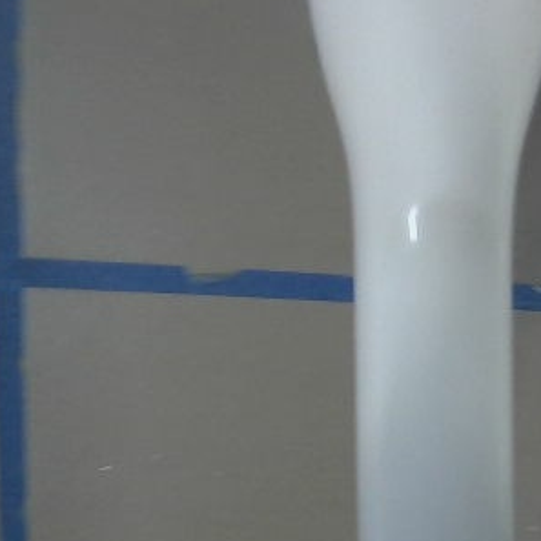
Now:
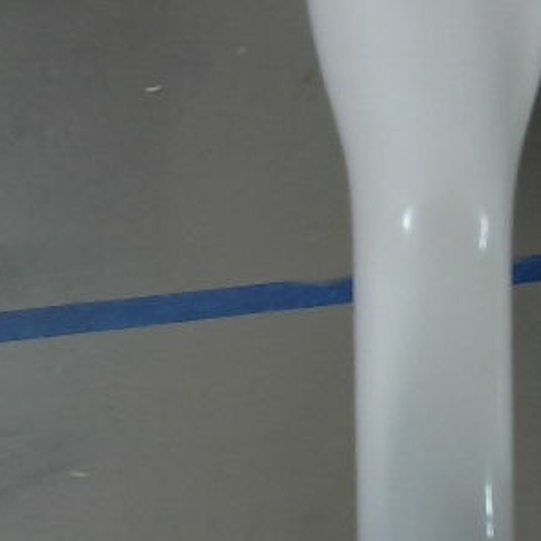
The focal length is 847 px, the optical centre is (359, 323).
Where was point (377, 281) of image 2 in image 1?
moved
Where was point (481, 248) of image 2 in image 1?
moved
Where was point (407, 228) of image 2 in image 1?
moved
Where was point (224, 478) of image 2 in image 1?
out of view
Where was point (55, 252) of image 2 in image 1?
out of view
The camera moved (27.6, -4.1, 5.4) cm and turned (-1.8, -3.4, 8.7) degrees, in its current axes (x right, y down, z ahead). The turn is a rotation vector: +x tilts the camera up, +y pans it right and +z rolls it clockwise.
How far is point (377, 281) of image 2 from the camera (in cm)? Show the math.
Match in image 1: it moved, so can't triangulate
Depth by eye ≈ 12.9 cm
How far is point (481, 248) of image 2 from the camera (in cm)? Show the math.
Match in image 1: it moved, so can't triangulate
Depth by eye ≈ 12.7 cm
